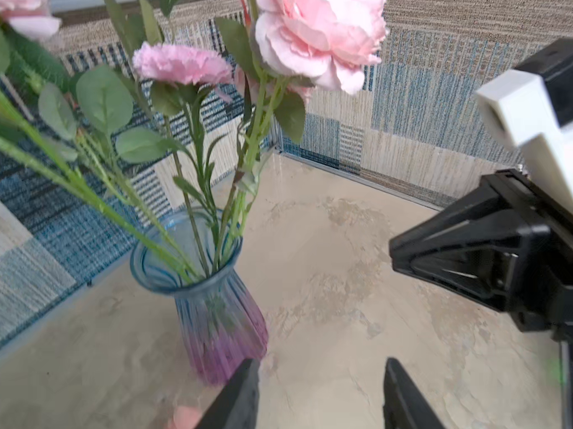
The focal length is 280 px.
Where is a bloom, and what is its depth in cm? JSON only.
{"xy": [321, 27], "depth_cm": 13.7}
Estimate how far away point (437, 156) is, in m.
0.640
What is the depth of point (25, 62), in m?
0.197
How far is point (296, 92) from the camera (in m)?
0.221
